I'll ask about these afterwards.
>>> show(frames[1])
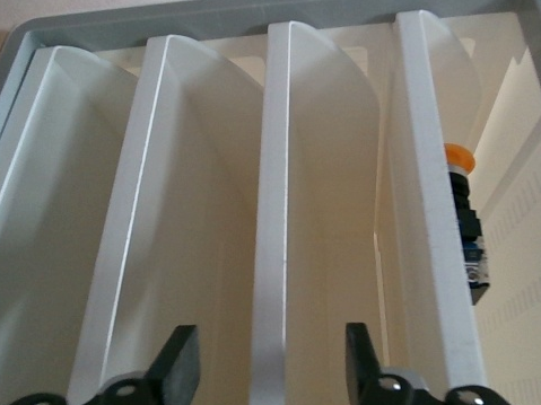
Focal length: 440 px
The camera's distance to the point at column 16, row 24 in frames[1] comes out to 25 cm.
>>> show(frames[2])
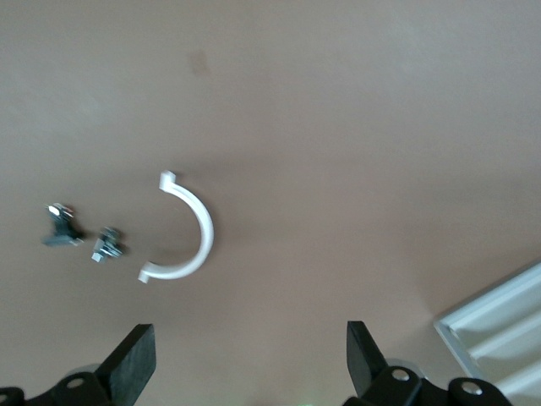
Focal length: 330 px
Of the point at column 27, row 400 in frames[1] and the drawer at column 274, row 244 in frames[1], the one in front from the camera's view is the point at column 27, row 400 in frames[1].
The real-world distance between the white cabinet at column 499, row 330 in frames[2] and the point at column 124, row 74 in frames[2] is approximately 69 cm.
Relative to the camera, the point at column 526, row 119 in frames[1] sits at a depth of 22 cm.
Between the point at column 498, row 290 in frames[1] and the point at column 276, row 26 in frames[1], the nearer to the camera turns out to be the point at column 276, row 26 in frames[1].
